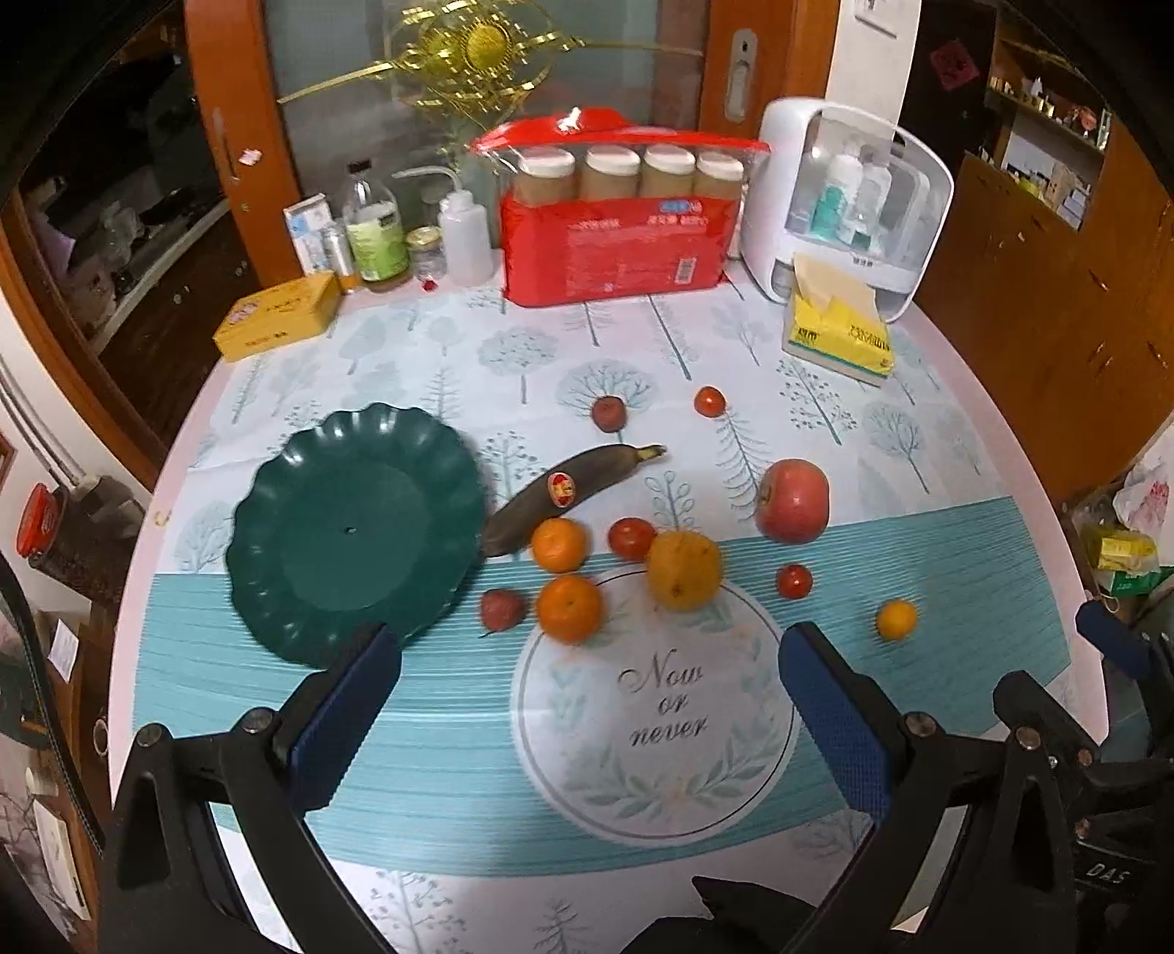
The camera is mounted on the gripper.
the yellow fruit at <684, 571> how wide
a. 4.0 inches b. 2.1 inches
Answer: b
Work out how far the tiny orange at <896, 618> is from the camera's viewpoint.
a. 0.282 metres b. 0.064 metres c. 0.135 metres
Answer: a
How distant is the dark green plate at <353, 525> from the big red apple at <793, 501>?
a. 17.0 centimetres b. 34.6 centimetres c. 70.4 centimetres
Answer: b
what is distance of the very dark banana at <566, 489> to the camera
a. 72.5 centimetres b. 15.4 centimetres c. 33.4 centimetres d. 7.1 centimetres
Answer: c
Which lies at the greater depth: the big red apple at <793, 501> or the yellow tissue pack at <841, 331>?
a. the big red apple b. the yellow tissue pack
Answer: b
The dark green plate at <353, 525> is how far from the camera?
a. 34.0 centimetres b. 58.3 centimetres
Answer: a
